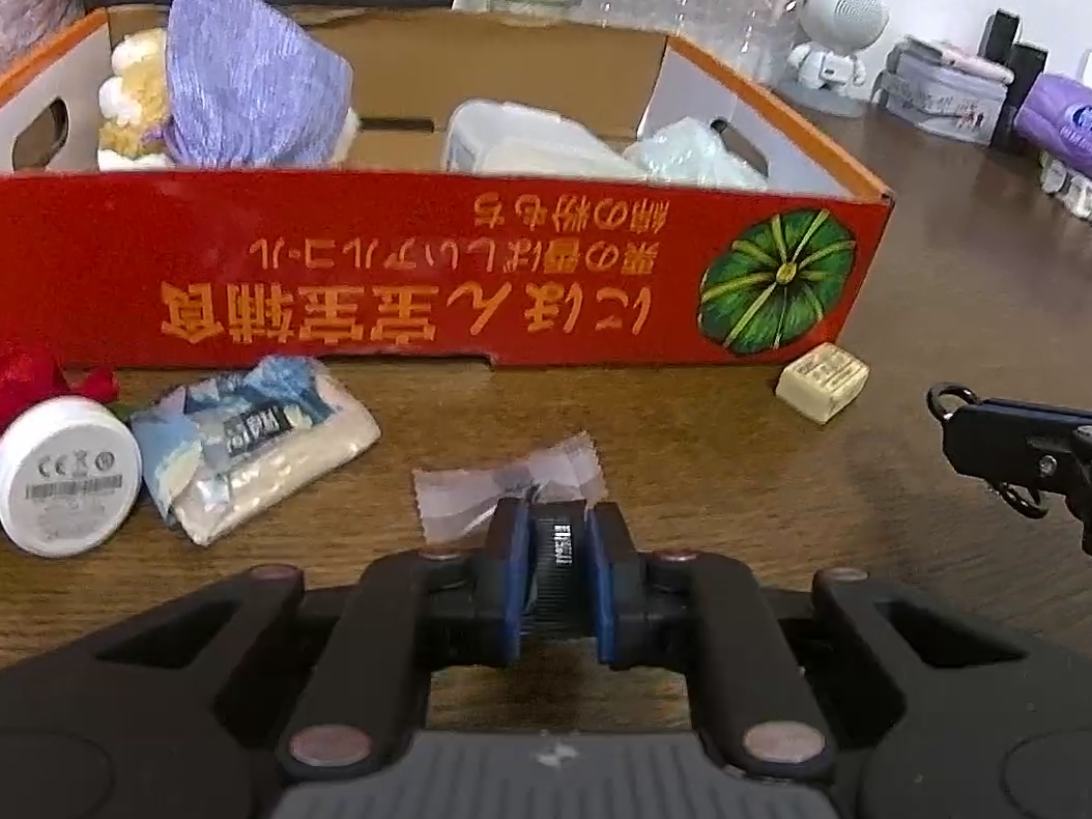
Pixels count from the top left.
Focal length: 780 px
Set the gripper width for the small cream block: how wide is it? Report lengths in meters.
0.025m
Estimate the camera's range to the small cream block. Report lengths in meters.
0.258m
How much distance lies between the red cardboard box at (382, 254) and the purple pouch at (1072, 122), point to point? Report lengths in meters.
0.608m
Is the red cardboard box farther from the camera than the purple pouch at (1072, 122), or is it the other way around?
the purple pouch
